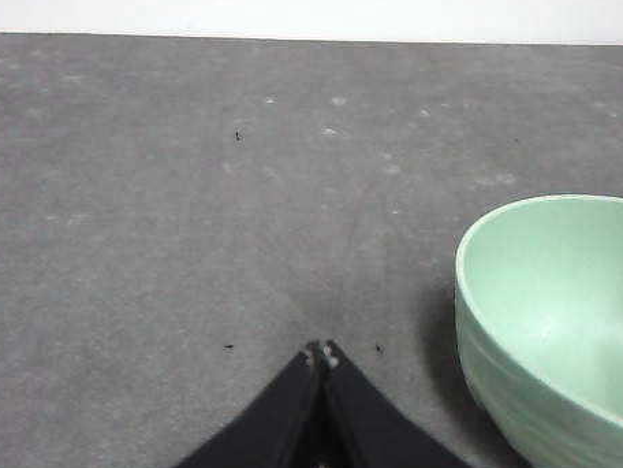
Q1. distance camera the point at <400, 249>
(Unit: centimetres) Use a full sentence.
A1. The point at <400, 249> has a depth from the camera of 38.1 centimetres.

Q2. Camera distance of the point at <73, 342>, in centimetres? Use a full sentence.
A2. The range from the camera to the point at <73, 342> is 29.9 centimetres.

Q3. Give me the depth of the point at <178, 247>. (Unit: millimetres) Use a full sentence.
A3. In this image, the depth of the point at <178, 247> is roughly 371 millimetres.

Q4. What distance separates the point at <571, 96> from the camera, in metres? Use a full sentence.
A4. Measured from the camera, the point at <571, 96> is 0.625 metres away.

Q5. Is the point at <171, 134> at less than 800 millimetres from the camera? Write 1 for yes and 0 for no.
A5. 1

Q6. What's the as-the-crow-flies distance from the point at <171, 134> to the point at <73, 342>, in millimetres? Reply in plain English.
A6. Straight-line distance, the point at <171, 134> to the point at <73, 342>: 243 millimetres.

